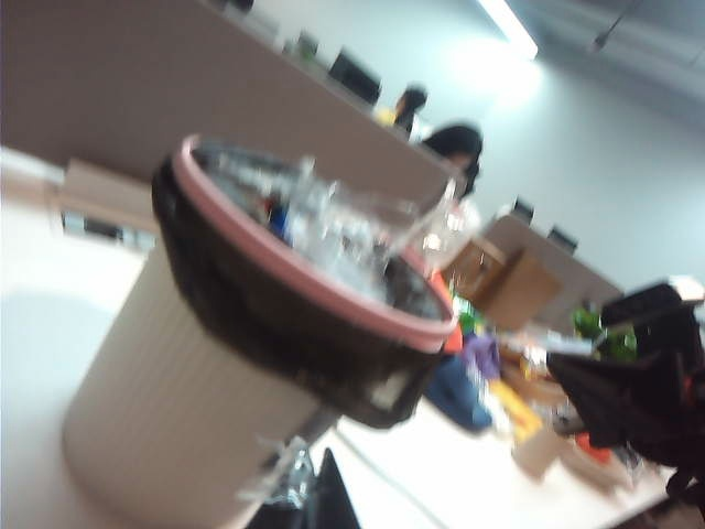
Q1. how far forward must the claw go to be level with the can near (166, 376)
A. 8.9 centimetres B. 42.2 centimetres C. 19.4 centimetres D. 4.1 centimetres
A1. C.

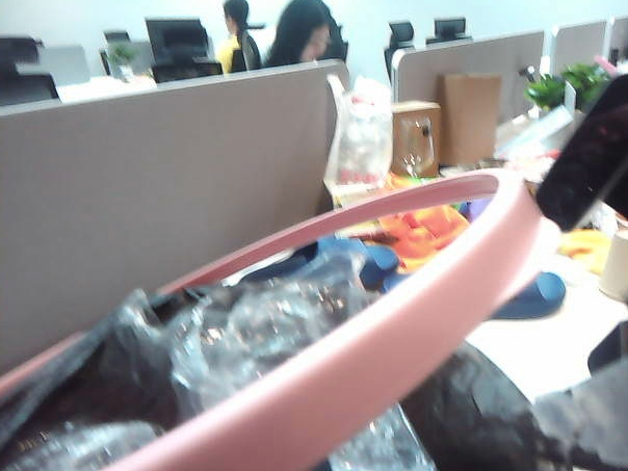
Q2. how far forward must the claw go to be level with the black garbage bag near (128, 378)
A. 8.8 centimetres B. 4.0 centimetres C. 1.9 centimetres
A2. A.

